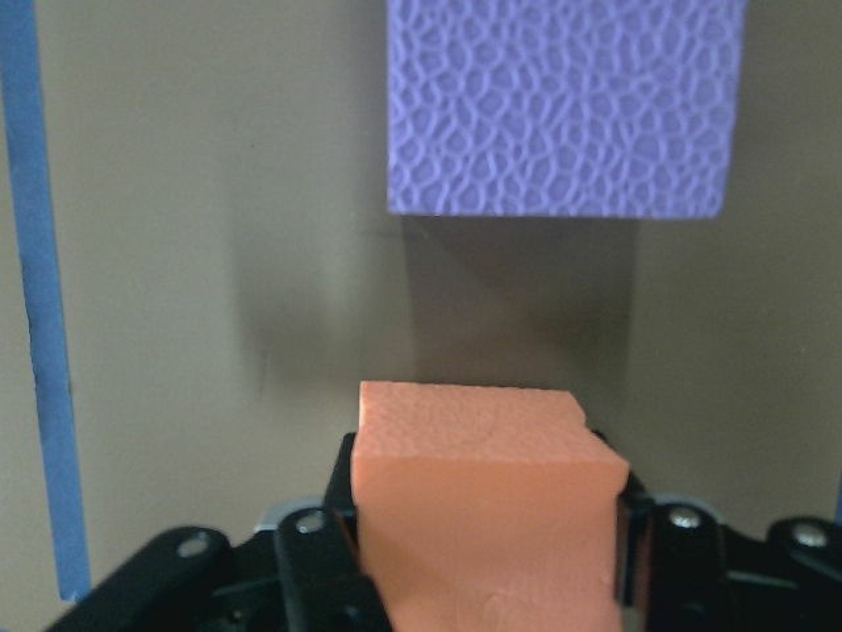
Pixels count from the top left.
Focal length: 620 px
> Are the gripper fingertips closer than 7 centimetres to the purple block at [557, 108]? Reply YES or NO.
NO
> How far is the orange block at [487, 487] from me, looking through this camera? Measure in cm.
around 11.9 centimetres
